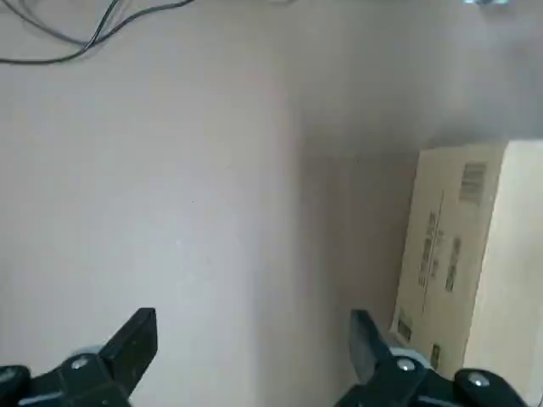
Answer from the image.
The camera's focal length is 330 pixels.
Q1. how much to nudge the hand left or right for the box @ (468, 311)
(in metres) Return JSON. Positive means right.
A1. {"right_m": 0.252}

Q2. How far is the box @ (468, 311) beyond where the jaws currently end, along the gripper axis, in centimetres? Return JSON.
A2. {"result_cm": 25.0}

